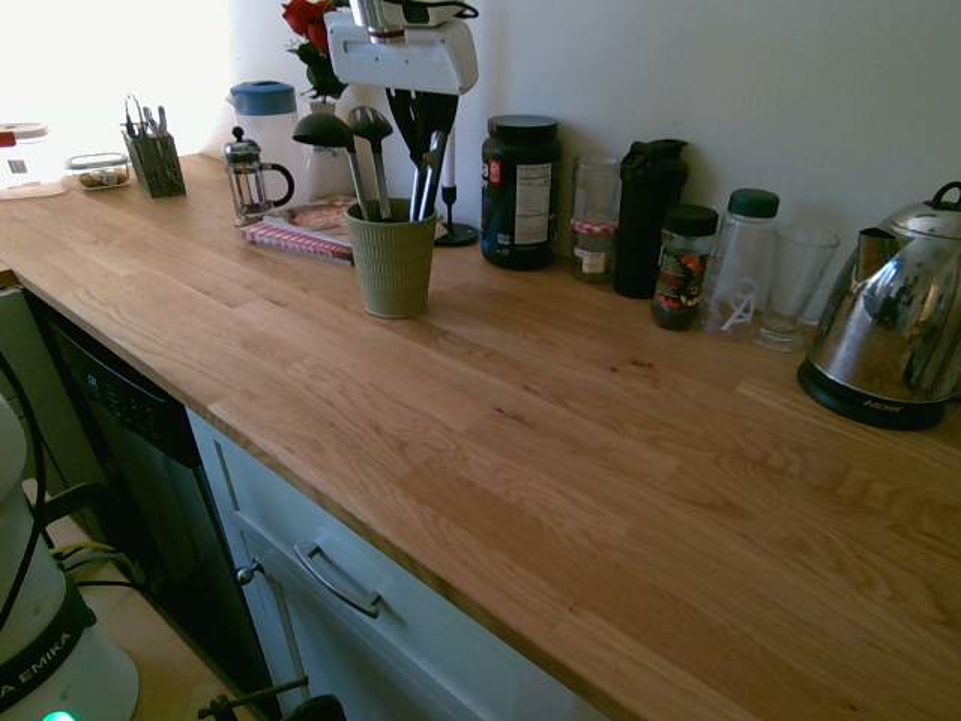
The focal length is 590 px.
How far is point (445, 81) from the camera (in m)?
0.69
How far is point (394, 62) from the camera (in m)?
0.71
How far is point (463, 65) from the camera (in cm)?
67.3
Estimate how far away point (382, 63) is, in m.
0.72
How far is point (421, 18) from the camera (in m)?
0.64
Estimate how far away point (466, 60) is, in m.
0.68
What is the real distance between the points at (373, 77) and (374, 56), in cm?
2.7
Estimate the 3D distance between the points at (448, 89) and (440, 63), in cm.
2.9
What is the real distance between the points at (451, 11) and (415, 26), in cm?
4.3
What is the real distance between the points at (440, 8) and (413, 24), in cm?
3.5
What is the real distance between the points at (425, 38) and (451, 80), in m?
0.05
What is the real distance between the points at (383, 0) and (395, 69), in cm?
8.6
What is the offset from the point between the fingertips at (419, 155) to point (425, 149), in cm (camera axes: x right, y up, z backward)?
0.9, 0.6, 0.7
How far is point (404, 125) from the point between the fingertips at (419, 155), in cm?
4.8
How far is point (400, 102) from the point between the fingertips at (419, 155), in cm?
7.7
